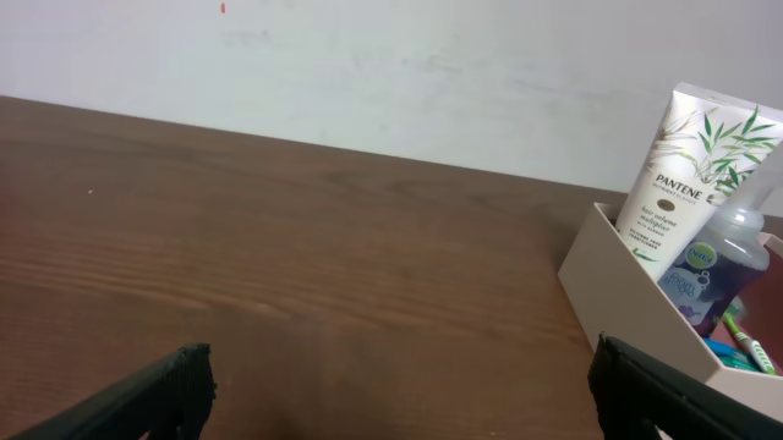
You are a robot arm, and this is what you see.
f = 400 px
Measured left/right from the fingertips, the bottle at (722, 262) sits 27.8 cm to the right.
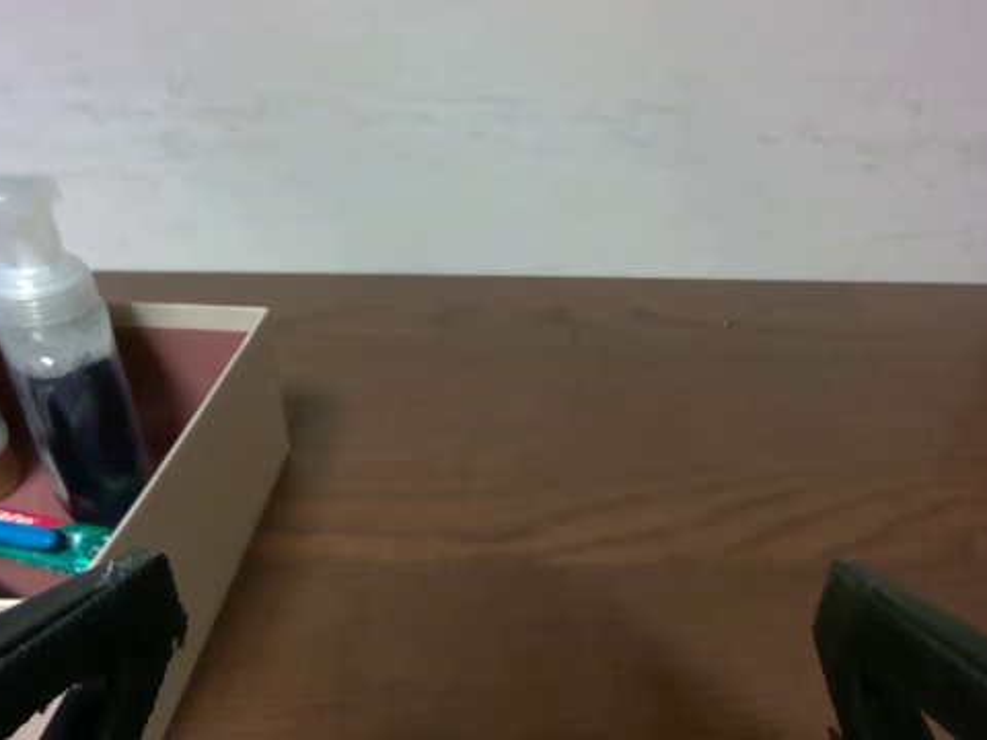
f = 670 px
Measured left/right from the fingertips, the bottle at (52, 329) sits 18.7 cm to the left.
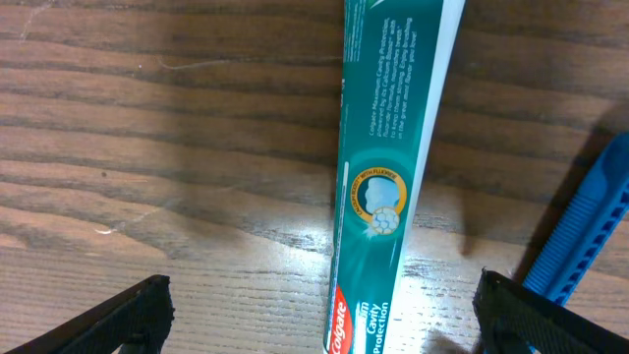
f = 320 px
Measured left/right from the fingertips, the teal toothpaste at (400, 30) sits 2.1 cm to the right.
